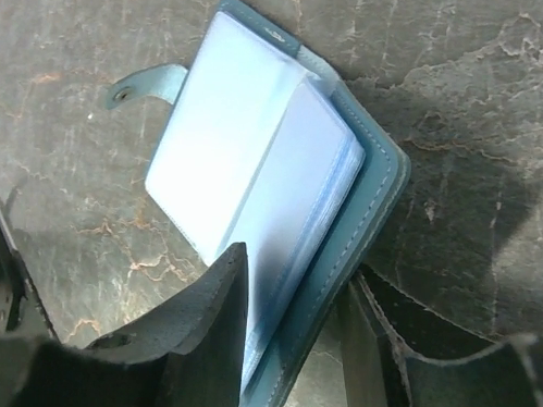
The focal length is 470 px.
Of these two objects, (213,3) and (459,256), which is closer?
(459,256)

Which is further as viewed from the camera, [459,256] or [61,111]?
[61,111]

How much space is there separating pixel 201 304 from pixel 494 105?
0.093 metres

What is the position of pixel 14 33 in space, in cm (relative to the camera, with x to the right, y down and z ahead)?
(-26.4, -17.6, 49.4)

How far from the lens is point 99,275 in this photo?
0.307 meters

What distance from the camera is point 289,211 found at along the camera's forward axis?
138mm

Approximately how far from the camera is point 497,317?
0.398 ft

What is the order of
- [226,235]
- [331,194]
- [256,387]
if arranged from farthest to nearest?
[226,235], [256,387], [331,194]

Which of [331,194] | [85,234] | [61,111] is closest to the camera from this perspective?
[331,194]

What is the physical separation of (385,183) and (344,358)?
0.163 feet

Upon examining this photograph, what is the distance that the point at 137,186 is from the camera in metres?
0.275

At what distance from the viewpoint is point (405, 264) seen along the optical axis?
14.3 cm

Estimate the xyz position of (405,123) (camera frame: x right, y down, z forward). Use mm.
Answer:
(42, -25, 145)

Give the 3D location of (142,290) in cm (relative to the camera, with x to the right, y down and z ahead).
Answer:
(-7.1, 4.8, 26.5)

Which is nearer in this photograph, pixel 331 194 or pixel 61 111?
pixel 331 194

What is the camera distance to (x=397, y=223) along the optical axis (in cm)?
14.6

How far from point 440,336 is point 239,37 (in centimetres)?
15.4

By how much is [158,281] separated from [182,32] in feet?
0.432

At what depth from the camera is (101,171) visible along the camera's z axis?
0.314 m

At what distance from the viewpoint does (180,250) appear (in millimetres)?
239

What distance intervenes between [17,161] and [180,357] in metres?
0.461

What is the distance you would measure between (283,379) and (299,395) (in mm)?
50

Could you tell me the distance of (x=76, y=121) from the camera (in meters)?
0.351
